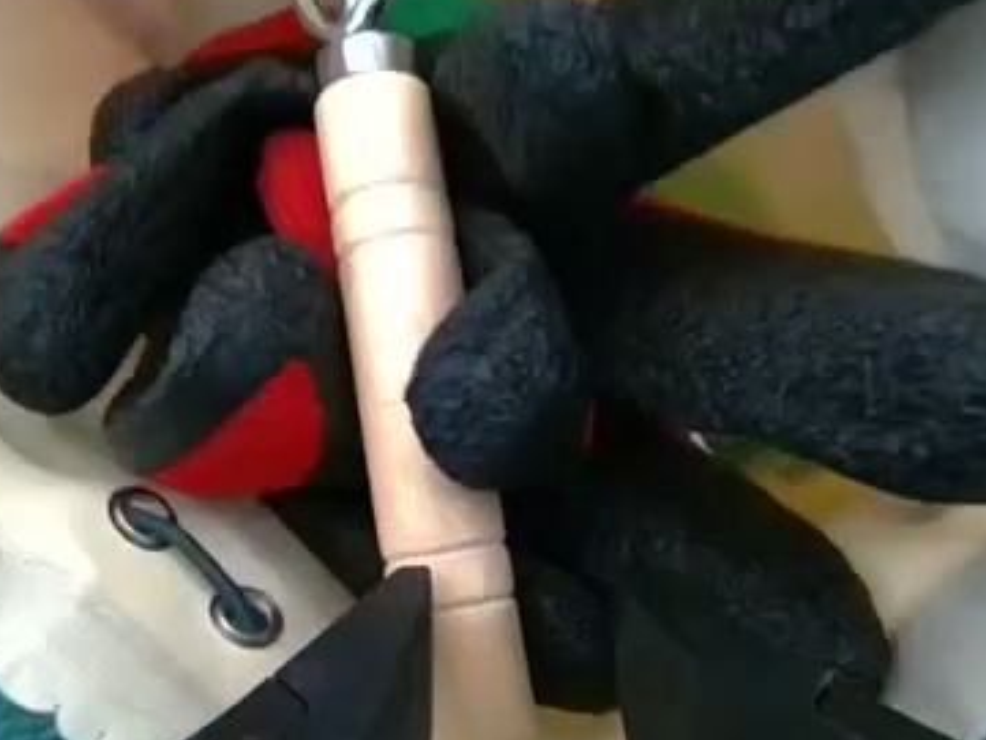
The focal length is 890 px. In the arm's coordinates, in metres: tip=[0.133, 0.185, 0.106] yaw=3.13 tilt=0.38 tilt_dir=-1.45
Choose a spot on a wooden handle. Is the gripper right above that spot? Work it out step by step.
Wooden handle: at (443, 533)
Where the gripper would land: (528, 615)
Offset right in the picture: about -0.010 m
Offset up in the picture: about 0.011 m
Picture right, in the arm's axes = (cos(yaw), sin(yaw)) = (cos(3.13), sin(3.13)) = (-1.000, 0.012)
Picture up, in the arm's axes = (-sin(yaw), cos(yaw)) = (-0.012, -1.000)
Move = offset right * picture right + offset up * picture up = -0.010 * (-1.000, 0.012) + 0.011 * (-0.012, -1.000) = (0.010, -0.011) m
Goal = tip + move = (0.133, 0.185) + (0.010, -0.011) = (0.143, 0.174) m
Length of the move = sqrt(0.010^2 + (-0.011)^2) = 0.015 m
Lined up (within 0.02 m)? 0.015 < 0.02, so yes
